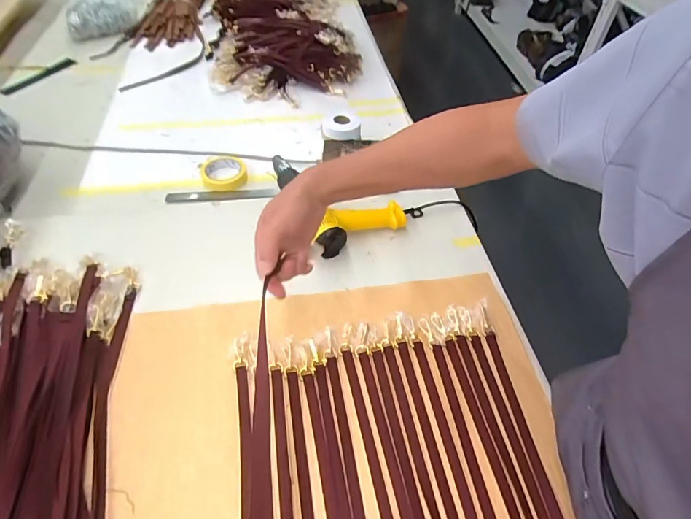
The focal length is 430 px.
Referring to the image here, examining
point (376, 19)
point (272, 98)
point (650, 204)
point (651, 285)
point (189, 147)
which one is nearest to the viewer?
point (650, 204)

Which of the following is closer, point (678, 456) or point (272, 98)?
point (678, 456)

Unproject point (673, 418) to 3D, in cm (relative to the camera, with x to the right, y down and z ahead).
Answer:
(19.7, 9.5, 25.2)

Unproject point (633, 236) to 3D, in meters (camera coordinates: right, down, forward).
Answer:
(0.190, -0.015, 0.274)

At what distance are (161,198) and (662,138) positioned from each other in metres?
0.91

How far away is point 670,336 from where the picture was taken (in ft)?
0.83

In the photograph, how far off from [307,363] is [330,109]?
824mm

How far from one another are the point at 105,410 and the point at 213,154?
2.058ft

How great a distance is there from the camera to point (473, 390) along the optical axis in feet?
2.21

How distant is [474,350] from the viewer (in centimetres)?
69.6

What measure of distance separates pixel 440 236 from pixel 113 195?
693mm

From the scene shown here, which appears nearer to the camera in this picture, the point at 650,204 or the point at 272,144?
the point at 650,204

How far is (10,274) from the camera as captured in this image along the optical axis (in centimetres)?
73.9

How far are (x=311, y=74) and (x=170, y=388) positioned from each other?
98.6 cm

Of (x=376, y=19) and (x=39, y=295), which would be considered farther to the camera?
(x=376, y=19)

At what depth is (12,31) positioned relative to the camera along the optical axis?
134.1cm

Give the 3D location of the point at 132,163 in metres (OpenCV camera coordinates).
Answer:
(-0.520, -0.236, 1.065)

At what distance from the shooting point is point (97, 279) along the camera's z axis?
0.73 m

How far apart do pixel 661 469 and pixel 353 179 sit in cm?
35.9

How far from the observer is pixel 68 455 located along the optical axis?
0.58 metres

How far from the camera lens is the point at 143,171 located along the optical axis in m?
1.07

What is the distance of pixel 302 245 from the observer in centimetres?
51.6

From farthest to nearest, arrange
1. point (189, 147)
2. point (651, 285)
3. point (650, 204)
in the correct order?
point (189, 147) > point (651, 285) > point (650, 204)
